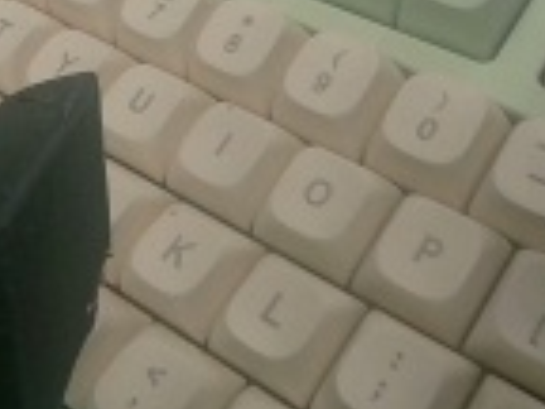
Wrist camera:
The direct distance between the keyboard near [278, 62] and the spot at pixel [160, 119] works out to 2 cm.
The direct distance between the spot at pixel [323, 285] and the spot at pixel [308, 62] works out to 4 cm.
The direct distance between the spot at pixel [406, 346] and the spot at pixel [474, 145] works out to 3 cm.
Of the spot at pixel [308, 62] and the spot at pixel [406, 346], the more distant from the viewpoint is the spot at pixel [308, 62].
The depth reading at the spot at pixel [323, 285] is 12 cm.
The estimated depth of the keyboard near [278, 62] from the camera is 14 cm.
